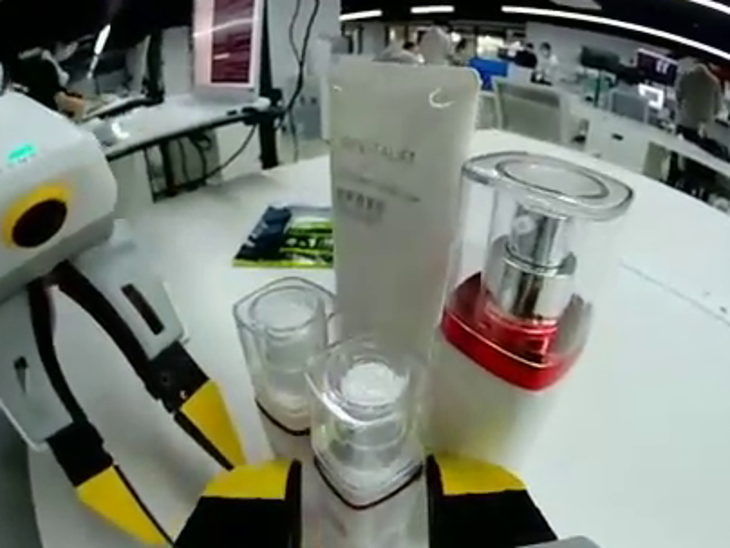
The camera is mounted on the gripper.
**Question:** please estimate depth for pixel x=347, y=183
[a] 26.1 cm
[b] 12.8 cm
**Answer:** b

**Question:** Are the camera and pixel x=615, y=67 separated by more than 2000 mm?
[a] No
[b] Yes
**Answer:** b

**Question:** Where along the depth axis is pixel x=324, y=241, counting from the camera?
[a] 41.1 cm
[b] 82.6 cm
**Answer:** a

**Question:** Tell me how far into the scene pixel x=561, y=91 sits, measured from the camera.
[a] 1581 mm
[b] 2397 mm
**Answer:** a

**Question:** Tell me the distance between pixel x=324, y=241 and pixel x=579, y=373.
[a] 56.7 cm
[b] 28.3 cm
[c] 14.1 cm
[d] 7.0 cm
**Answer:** b

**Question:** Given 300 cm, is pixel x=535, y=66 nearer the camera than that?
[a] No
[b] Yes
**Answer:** a

